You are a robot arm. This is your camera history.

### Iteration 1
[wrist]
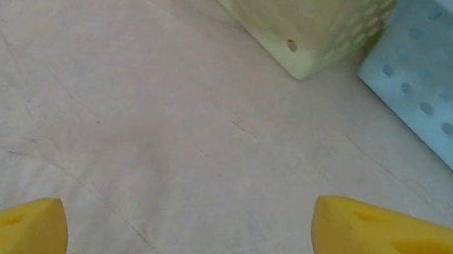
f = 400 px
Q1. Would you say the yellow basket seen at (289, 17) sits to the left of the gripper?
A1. No.

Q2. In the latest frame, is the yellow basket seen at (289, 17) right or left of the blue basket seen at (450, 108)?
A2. left

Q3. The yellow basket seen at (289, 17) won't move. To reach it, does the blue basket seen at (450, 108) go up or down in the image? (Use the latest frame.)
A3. up


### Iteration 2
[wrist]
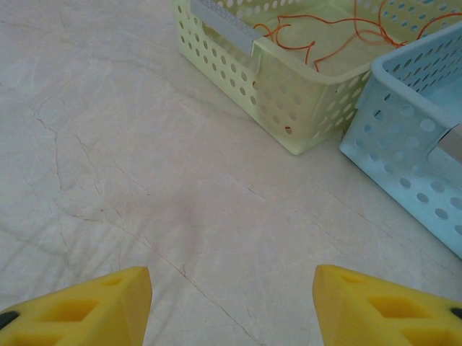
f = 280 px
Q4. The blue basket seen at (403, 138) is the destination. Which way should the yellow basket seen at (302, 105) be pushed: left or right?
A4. right

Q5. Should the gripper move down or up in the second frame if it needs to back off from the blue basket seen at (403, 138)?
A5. down

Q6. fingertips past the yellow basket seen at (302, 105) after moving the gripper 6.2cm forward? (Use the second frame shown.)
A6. No.

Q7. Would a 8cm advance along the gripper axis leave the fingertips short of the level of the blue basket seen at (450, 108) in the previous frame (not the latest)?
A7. Yes.

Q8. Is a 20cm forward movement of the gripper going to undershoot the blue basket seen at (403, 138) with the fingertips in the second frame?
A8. No.

